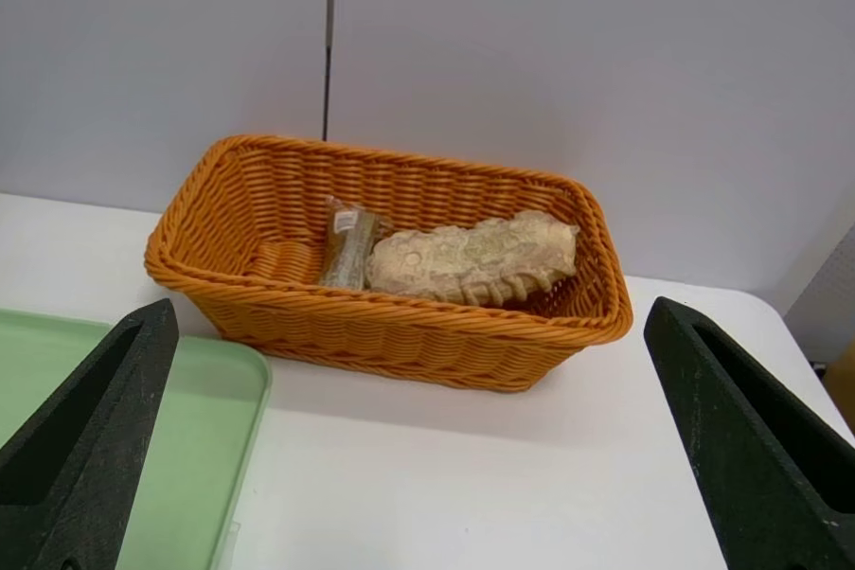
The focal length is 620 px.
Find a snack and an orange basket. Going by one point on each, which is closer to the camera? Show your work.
Snack: pixel (479, 266), depth ≈ 42.5 cm
Orange basket: pixel (240, 235), depth ≈ 48.7 cm
Comparison: 42.5 < 48.7
Closer: snack
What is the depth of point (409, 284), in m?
0.433
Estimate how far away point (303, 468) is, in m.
0.372
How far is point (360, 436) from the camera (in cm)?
39.4
